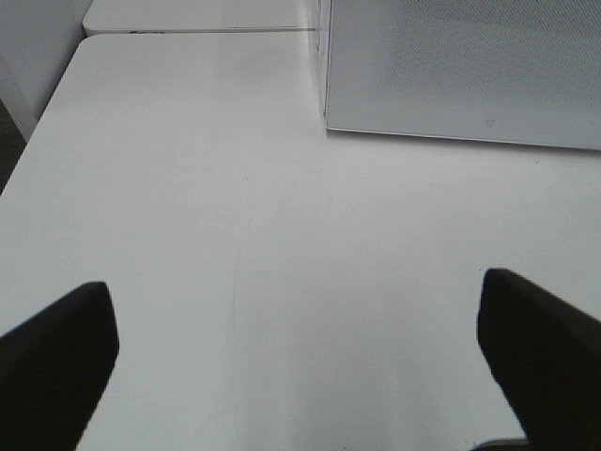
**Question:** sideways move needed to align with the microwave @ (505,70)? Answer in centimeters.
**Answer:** Roughly 21.8 cm right.

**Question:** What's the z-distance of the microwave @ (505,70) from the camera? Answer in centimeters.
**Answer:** Somewhere near 47.9 cm.

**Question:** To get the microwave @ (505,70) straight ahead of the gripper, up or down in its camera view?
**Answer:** It has to go up to point at the microwave @ (505,70).

